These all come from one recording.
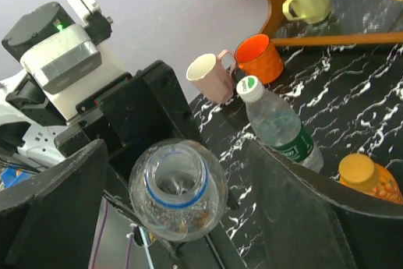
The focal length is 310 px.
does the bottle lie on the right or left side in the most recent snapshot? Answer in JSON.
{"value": "right"}
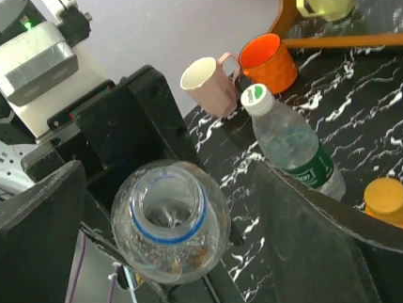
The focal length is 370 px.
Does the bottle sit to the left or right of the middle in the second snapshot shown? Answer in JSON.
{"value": "right"}
